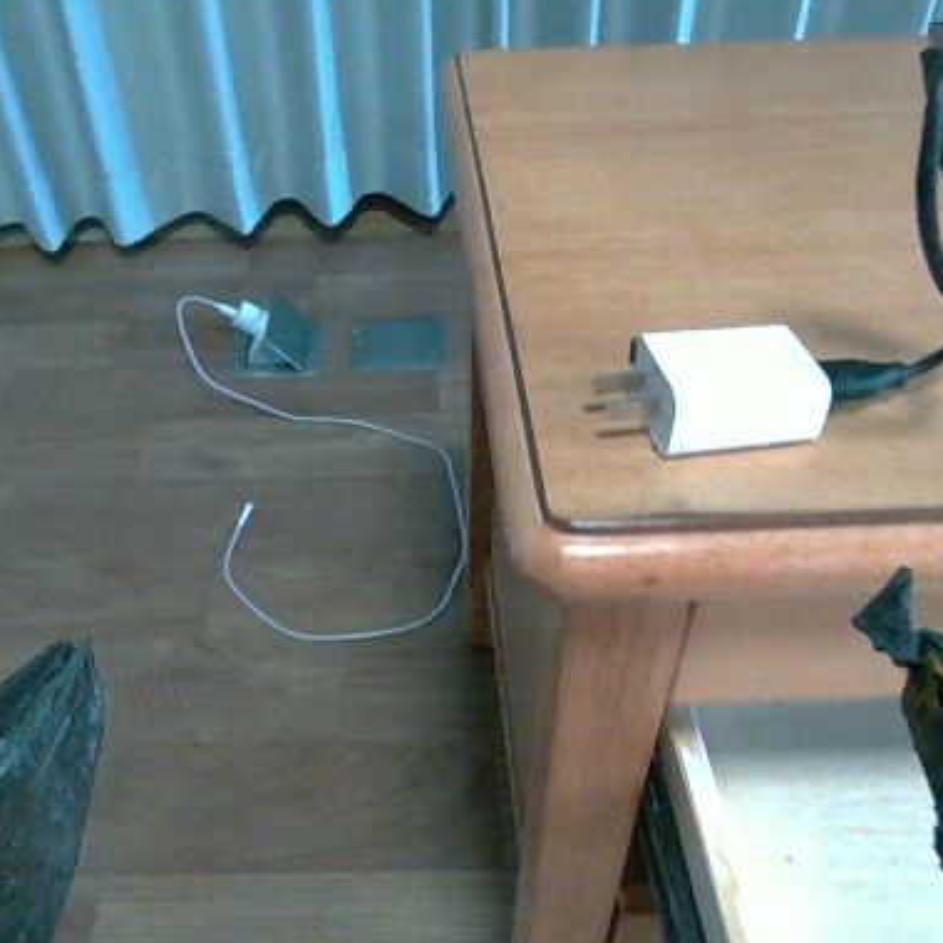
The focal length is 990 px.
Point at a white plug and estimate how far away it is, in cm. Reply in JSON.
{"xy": [708, 388], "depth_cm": 28.0}
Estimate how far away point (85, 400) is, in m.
1.23
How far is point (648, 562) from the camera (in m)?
0.27
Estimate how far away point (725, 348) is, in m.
0.29
